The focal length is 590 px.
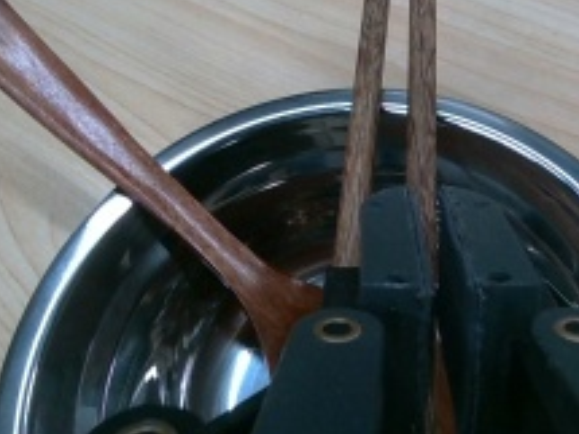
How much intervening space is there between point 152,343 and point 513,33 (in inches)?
6.55

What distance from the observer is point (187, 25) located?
0.24 metres

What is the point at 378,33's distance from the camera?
0.14 meters

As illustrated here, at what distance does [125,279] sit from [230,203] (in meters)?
0.03

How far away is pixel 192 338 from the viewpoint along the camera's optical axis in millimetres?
157

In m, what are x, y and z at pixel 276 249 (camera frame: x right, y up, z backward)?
(-0.003, -0.009, -0.165)

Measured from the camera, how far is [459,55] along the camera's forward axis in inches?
8.29

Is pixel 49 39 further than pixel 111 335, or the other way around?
pixel 49 39

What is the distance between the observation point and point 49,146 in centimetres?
22.4

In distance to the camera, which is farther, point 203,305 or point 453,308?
point 203,305

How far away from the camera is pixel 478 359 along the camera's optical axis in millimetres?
74

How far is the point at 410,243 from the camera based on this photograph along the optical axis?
0.08m

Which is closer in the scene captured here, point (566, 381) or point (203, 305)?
point (566, 381)

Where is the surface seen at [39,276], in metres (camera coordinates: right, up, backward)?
(-0.077, -0.018, -0.197)

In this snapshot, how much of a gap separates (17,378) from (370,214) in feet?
0.26

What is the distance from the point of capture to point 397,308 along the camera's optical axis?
0.08 m

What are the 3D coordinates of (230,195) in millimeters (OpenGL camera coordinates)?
(-14, 6, -151)

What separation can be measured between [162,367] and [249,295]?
0.113 feet

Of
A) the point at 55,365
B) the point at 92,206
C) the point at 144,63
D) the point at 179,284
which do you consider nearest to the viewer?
the point at 55,365

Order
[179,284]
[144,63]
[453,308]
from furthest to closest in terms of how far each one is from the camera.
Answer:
[144,63] > [179,284] > [453,308]

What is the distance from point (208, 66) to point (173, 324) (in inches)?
4.56

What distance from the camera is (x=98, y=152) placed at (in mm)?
139

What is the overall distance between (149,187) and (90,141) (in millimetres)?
17
